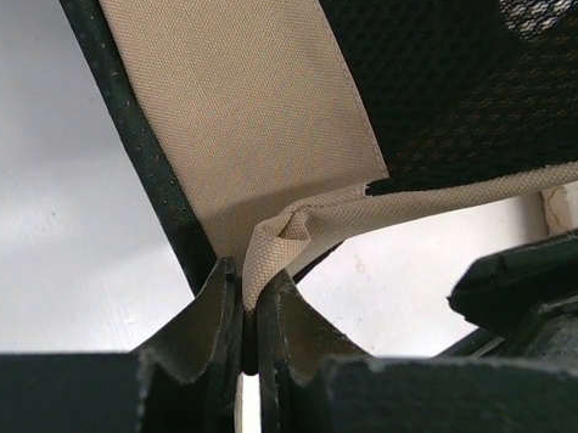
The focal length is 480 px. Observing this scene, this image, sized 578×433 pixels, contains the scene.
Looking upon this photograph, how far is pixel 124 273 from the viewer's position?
1.070 ft

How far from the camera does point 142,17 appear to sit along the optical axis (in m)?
0.16

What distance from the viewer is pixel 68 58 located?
0.31m

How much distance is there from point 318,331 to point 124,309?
0.27 metres

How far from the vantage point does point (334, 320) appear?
41.5cm

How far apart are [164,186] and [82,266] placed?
0.19 m

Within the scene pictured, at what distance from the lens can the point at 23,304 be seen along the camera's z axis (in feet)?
0.96

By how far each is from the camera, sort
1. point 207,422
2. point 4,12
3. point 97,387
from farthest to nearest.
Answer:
point 4,12
point 207,422
point 97,387

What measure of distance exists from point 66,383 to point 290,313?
2.66 inches

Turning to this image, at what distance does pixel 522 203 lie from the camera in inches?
21.45

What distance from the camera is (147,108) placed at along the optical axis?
0.16 metres

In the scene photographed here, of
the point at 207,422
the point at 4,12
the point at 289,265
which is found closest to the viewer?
the point at 207,422

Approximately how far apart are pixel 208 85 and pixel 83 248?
0.653ft

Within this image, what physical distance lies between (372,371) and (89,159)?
1.051 feet

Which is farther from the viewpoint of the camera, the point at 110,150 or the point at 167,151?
the point at 110,150

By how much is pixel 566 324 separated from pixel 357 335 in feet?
1.15

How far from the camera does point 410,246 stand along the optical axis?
0.46 m

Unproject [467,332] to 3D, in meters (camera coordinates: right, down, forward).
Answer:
(0.182, 0.119, 0.499)

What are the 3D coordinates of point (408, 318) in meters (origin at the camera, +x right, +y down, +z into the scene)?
(0.112, 0.096, 0.457)

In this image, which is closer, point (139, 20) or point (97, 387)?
point (97, 387)

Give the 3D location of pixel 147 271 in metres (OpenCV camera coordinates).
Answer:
(-0.100, 0.039, 0.334)

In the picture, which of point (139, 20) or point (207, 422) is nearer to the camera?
point (207, 422)

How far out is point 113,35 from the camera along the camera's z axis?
15.4 cm
